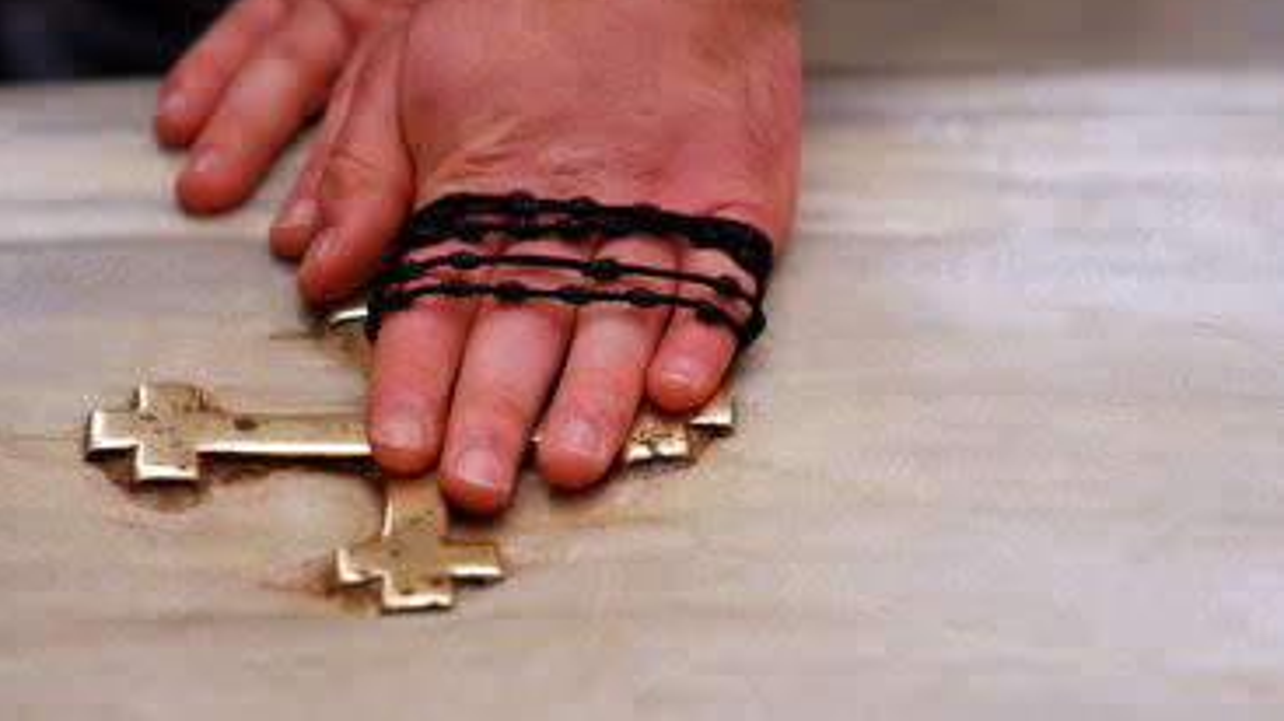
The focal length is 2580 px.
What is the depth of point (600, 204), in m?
0.599
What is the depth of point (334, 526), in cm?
56.0
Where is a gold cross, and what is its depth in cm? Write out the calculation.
Location: (341, 439)
Endpoints: (89, 446), (725, 432)
Span in the image = √((725 - 89)² + (446 - 432)²) = 636 px
Actual span ≈ 14.1 cm
Distance = focal length × actual span / span in the image = 2580 × 14.1 / 636 = 57.2 cm
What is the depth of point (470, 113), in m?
0.619
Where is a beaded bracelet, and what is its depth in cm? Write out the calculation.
Location: (572, 229)
Endpoints: (393, 250), (767, 267)
Span in the image = √((767 - 393)² + (267 - 250)²) = 374 px
Actual span ≈ 8.6 cm
Distance = focal length × actual span / span in the image = 2580 × 8.6 / 374 = 59.3 cm
